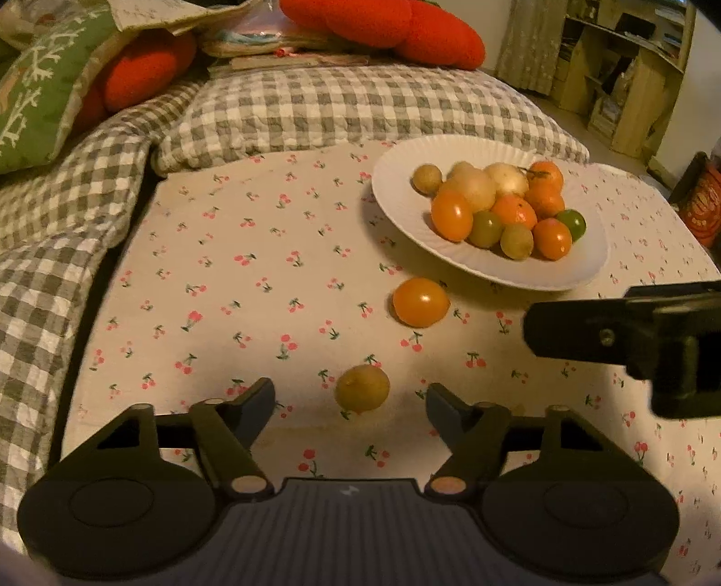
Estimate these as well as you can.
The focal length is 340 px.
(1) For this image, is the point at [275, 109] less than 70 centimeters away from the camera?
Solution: Yes.
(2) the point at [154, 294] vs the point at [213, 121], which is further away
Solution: The point at [213, 121].
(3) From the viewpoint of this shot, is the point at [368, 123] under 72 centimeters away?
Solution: Yes.
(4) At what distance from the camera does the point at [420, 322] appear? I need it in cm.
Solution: 21.1 centimeters.
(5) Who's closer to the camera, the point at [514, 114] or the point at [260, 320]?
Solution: The point at [260, 320].
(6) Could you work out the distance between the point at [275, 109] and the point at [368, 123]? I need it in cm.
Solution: 10.7 centimeters.
